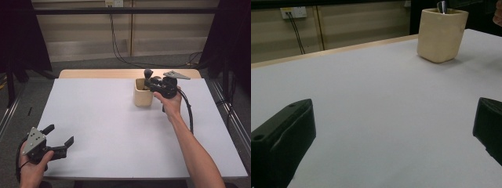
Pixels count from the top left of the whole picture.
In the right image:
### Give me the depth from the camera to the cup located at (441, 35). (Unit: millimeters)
about 353 mm

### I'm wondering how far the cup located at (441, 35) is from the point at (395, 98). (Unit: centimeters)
about 18.2 cm

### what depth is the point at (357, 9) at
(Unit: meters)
about 1.460 m

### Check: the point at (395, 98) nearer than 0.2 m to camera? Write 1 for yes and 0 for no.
0

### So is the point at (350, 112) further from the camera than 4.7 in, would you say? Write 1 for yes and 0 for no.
1

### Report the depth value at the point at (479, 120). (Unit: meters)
about 0.088 m

